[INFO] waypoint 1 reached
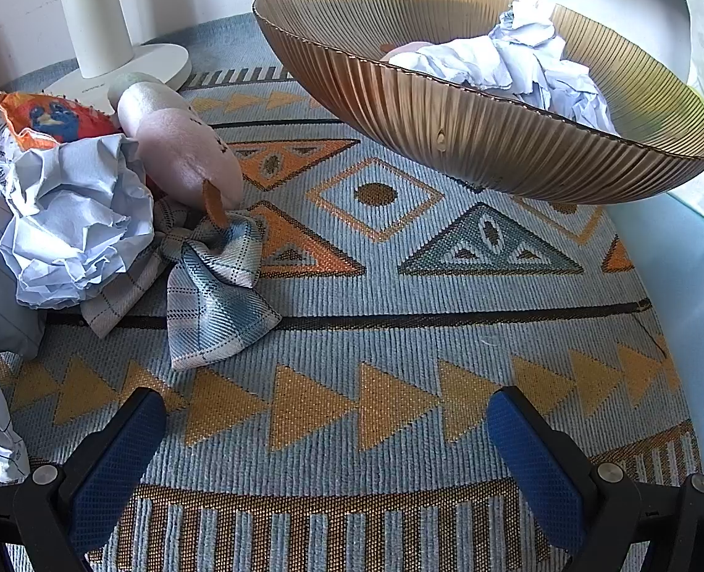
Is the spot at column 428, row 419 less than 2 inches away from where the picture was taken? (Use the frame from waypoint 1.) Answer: no
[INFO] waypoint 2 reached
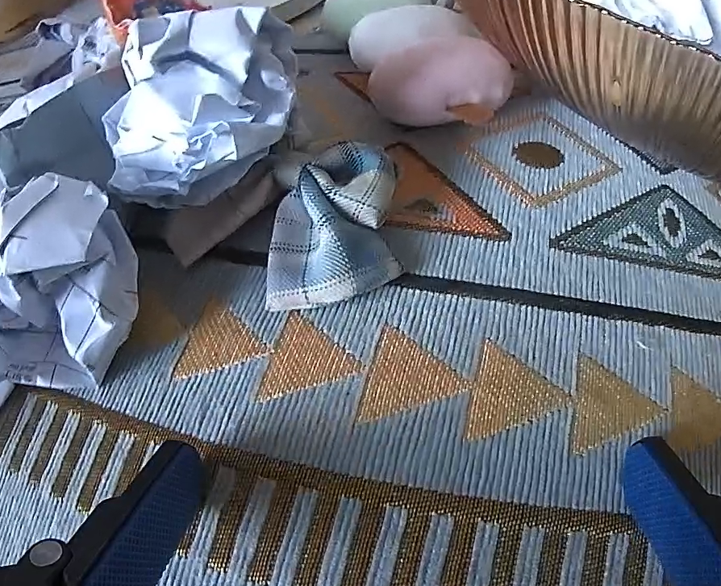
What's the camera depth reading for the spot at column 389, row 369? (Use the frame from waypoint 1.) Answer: 4.8 inches
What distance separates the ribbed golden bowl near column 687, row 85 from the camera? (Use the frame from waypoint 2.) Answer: 3.6 inches
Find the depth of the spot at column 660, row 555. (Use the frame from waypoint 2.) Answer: 3.1 inches
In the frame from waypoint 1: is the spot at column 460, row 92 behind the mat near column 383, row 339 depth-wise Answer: no
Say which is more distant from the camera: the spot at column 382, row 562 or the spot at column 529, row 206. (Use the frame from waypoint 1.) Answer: the spot at column 529, row 206
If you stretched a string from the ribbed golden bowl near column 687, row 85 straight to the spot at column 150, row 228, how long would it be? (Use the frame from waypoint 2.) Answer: 6.7 inches
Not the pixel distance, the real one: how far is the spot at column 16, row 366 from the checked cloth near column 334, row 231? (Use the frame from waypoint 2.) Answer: 4.2 inches
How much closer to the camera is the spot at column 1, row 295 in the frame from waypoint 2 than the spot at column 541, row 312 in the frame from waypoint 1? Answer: 1.0 inches
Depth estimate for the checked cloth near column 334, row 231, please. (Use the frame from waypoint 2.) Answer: 5.5 inches
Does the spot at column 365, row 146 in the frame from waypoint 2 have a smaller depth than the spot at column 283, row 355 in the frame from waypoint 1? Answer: no
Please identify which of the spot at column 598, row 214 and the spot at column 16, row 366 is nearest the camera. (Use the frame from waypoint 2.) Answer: the spot at column 16, row 366
